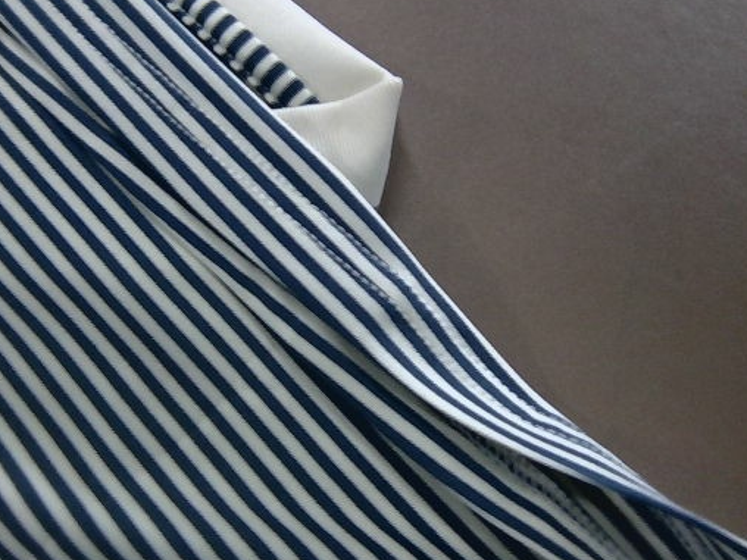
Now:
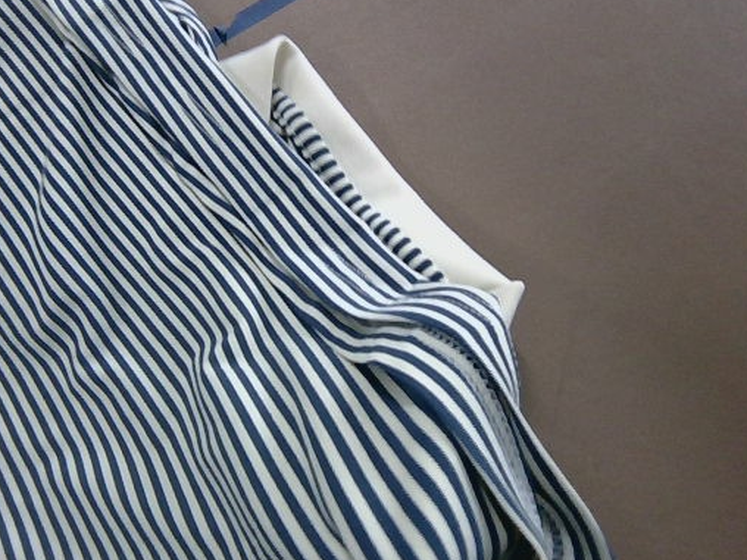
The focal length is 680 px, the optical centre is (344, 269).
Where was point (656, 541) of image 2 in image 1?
out of view
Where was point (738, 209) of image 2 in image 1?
out of view
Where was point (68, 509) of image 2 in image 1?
out of view
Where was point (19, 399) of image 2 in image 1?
out of view
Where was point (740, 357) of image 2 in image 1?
out of view
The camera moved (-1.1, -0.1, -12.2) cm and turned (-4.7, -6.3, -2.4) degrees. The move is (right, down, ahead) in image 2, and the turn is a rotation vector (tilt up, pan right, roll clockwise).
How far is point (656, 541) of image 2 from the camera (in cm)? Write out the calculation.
In image 1: out of view, so can't triangulate
Estimated depth: about 26.6 cm
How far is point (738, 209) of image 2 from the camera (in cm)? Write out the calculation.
In image 1: out of view, so can't triangulate
Estimated depth: about 29.3 cm
